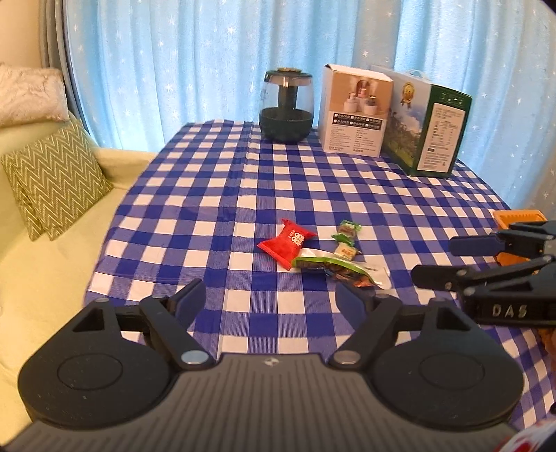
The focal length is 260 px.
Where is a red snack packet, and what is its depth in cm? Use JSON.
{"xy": [284, 247], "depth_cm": 30.2}
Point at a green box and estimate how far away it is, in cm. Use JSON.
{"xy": [427, 116], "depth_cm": 40.6}
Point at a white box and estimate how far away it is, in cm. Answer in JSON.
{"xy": [356, 96], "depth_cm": 47.0}
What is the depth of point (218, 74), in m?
0.791
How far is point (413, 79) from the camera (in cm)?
41.0
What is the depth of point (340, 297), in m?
0.131
